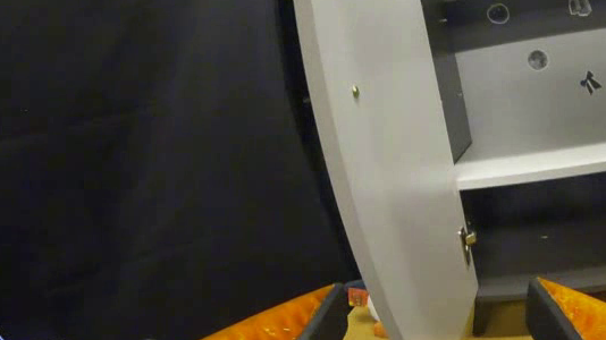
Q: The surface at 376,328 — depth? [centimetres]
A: 60.7 cm
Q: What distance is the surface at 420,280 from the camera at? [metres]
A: 0.306 m
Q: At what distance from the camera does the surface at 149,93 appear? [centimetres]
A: 82.0 cm
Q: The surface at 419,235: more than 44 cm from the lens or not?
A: No
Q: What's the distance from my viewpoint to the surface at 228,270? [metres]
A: 0.934 m
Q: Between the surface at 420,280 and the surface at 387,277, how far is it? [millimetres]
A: 66 mm
